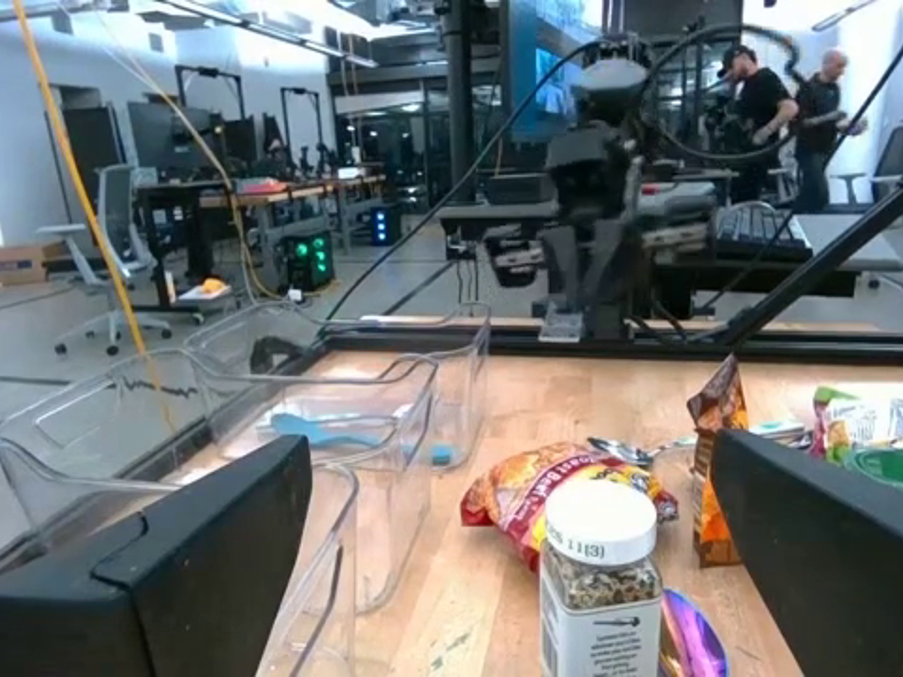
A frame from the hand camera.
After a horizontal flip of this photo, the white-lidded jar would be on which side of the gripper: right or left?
left
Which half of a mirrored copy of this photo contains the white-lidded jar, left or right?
left
